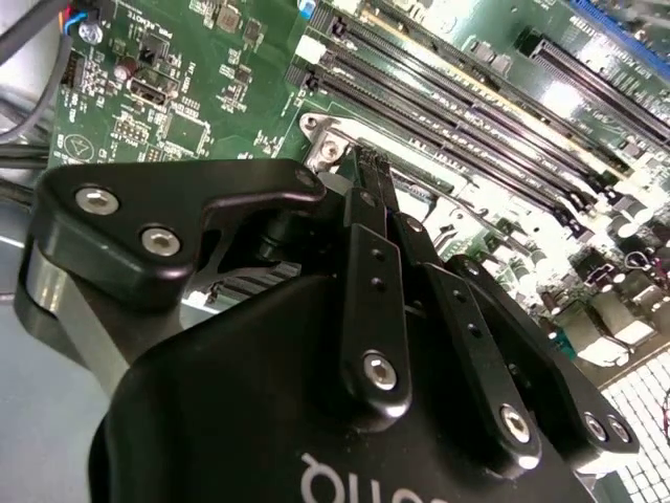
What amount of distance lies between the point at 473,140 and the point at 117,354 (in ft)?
0.522

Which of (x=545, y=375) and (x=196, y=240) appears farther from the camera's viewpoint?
(x=545, y=375)

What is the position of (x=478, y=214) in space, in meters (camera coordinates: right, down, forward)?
(0.072, -0.018, 0.204)

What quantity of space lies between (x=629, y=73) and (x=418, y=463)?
0.178 meters

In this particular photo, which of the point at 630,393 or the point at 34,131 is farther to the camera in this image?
the point at 630,393

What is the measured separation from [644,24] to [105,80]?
191 millimetres

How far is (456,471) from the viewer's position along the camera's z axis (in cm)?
6.8

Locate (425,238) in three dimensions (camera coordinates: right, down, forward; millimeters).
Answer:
(29, -4, 131)

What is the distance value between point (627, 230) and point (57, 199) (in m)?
0.231

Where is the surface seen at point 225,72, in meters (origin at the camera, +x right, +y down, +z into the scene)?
(-0.042, -0.069, 0.162)

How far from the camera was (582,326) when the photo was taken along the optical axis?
232 mm

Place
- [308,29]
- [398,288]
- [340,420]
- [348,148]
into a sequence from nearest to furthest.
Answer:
[340,420] → [398,288] → [308,29] → [348,148]

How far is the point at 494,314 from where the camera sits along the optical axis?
0.114 m

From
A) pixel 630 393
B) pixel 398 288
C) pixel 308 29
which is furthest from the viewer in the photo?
pixel 630 393

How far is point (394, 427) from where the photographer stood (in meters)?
0.069

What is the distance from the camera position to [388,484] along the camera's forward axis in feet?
0.198

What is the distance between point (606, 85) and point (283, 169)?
13.3 centimetres

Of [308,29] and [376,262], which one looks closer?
[376,262]

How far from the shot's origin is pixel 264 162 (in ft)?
0.371

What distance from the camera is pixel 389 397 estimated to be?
6.5cm

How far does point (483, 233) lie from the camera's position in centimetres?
21.2

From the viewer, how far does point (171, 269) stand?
7.1 cm

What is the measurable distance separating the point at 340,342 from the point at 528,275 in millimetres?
181
